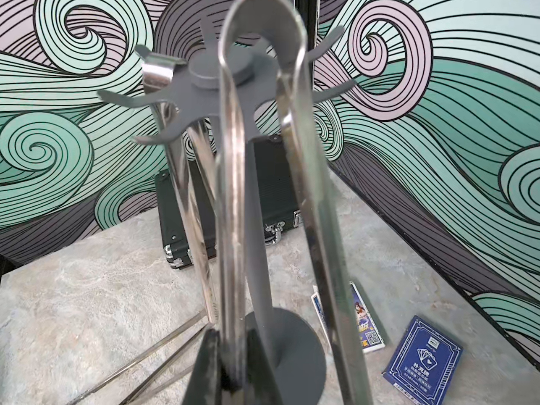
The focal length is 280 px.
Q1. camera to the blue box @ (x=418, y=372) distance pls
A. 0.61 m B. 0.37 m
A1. B. 0.37 m

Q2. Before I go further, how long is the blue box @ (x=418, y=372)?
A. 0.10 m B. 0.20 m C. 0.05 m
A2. A. 0.10 m

